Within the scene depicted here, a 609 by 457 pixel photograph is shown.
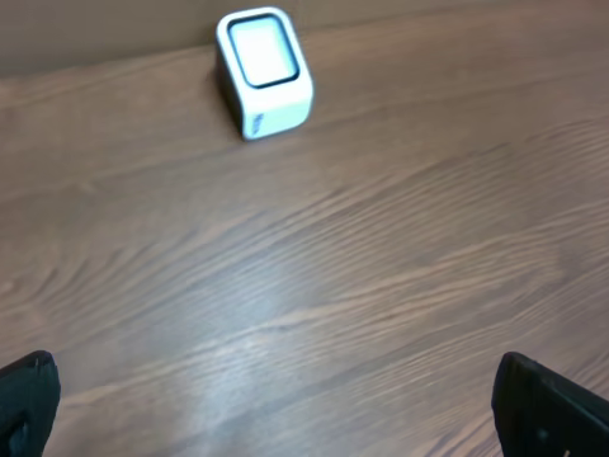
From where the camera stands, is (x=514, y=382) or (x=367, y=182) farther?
(x=367, y=182)

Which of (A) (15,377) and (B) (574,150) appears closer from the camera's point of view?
(A) (15,377)

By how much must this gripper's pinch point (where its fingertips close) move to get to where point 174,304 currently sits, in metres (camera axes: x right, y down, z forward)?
(-0.122, 0.042, 0.311)

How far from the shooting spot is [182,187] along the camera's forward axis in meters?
0.458

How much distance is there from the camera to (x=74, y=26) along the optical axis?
453mm

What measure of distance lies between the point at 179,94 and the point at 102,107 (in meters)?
0.094

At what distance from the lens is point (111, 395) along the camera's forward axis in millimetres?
359

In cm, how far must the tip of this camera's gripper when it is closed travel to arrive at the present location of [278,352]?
33.0

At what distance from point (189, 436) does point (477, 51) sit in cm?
67.5

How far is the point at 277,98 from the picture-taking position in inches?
18.34

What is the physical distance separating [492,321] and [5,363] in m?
0.502

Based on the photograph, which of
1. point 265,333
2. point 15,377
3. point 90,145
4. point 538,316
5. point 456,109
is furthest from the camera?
point 456,109

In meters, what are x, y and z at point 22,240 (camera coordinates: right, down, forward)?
(-0.286, 0.012, 0.392)

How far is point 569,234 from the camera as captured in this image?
1.848 ft

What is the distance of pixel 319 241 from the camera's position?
472 millimetres

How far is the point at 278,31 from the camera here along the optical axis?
47.4 cm

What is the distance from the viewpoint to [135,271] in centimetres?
40.8

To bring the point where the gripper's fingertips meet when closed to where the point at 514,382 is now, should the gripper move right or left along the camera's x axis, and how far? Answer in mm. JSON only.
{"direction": "right", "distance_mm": 50}

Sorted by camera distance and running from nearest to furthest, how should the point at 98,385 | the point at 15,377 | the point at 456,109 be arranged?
the point at 15,377 → the point at 98,385 → the point at 456,109

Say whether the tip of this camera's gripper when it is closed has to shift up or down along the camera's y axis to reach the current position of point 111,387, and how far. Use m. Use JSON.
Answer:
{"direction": "down", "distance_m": 0.112}

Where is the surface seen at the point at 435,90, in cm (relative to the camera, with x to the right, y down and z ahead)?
(18.9, -20.0, 61.5)

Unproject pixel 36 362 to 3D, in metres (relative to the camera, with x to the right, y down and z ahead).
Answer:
(-0.059, 0.029, 0.085)

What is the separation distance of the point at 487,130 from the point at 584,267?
0.219 meters

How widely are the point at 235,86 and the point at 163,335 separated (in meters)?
0.277

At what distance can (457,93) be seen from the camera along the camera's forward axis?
623mm

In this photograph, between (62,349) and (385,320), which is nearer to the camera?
(62,349)

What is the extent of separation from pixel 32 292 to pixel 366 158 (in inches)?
16.00
